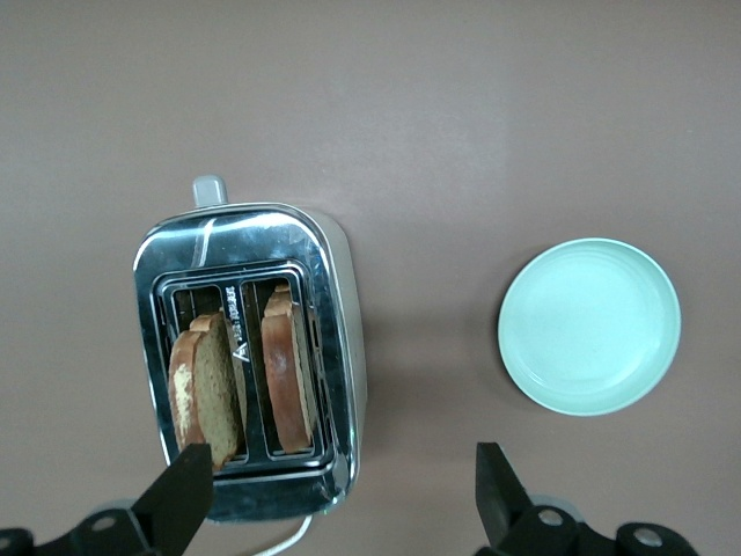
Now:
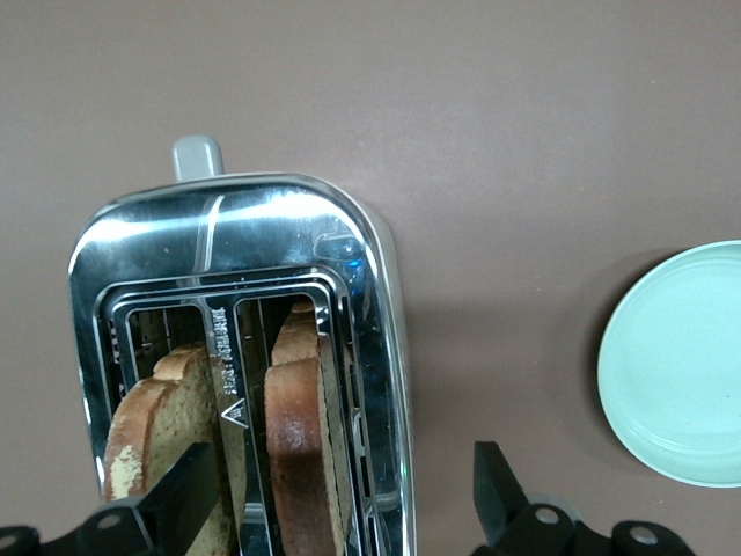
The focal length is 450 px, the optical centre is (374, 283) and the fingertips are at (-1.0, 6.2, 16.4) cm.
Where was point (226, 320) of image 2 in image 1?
[235, 294]
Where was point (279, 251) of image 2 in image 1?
[267, 251]
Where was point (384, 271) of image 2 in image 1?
[332, 262]
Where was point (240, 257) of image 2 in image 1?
[243, 255]
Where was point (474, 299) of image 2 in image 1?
[410, 284]
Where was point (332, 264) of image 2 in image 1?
[300, 258]
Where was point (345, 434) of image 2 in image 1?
[310, 365]
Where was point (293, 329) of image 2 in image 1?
[276, 299]
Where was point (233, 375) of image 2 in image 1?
[239, 328]
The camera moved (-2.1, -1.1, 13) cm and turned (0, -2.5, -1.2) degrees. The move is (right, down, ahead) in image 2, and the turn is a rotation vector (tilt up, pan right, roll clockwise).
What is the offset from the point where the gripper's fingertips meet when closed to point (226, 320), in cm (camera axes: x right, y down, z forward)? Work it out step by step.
Match in image 1: (235, 294)
Lens distortion: small
Corrected for the turn = (235, 294) rotated by (0, 2.5, 1.2) degrees = (256, 291)
Parallax in x = 256 - 226 = 30 px
Pixels from centre = 256 - 374 = -118 px
Depth = (focal length * move right - pixels from centre * move ahead) / parallax = (450 * (-2.1) - (-118) * 13) / 30 = (-945 - (-1534)) / 30 = 589 / 30 = 19.6 cm
Right of the camera = (x - centre x) * depth / focal length = (226 - 374) * 19.6 / 450 = -6.4 cm
Down from the camera = (y - centre y) * depth / focal length = (320 - 283) * 19.6 / 450 = 1.6 cm
From the fingertips = (right, down, depth) - fingertips = (-6.4, 1.6, 19.6) - (-1.0, 6.2, 16.4) = (-5.4, -4.6, 3.2) cm
Would the fingertips close on that exact spot? no
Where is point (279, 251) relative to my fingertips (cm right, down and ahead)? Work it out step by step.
Match in image 1: (267, 251)
Lens distortion: small
Corrected for the turn = (267, 251) rotated by (0, 2.5, 1.2) degrees = (288, 249)
Parallax in x = 288 - 279 = 9 px, too small to triangulate
Estimated depth: about 19.4 cm
Right of the camera = (x - centre x) * depth / focal length = (279 - 374) * 19.4 / 450 = -4.1 cm
Down from the camera = (y - centre y) * depth / focal length = (251 - 283) * 19.4 / 450 = -1.4 cm
From the fingertips = (right, down, depth) - fingertips = (-4.1, -1.4, 19.4) - (-1.0, 6.2, 16.4) = (-3.1, -7.6, 3.0) cm
Would the fingertips close on that exact spot? no
